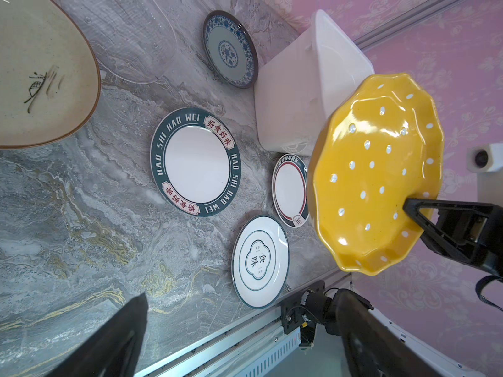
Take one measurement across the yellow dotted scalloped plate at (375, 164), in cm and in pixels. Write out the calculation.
True size: about 19.9 cm
Opposite edges: (343, 270), (408, 75)
Size in the image = sqrt((408 - 343)^2 + (270 - 75)^2) = 206 px
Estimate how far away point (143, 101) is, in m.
0.33
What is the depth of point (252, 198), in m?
0.48
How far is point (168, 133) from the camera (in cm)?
34.5
